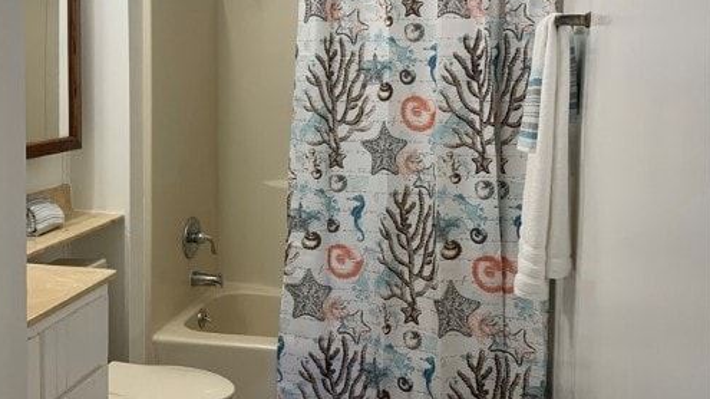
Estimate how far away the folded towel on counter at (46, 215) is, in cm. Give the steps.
Edges: (25, 217), (65, 217)
Real span ≈ 12.7 cm
Span in pixels = 65 - 25 = 40 px
Focal length ≈ 880 px
Distance = focal length · real span / span in pixels = 880 · 12.7 / 40 = 279.4 cm
